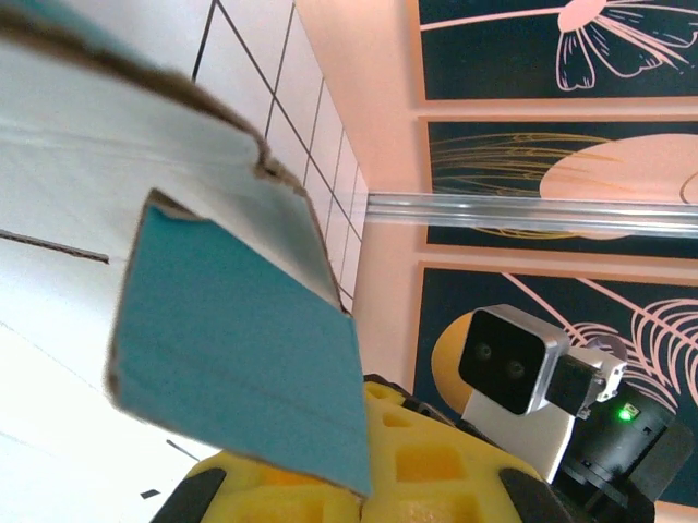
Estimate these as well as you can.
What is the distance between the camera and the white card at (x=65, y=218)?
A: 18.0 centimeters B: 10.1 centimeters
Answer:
A
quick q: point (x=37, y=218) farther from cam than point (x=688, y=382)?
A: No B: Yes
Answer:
A
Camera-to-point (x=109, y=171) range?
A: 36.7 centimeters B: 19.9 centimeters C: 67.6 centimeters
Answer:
B
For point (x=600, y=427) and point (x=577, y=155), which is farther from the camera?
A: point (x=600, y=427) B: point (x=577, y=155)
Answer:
B
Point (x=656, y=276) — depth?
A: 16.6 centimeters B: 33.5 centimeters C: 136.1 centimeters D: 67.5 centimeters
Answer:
D
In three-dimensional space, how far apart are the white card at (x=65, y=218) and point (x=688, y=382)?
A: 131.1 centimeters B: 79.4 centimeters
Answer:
B
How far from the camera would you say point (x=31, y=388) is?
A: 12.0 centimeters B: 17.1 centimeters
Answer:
B
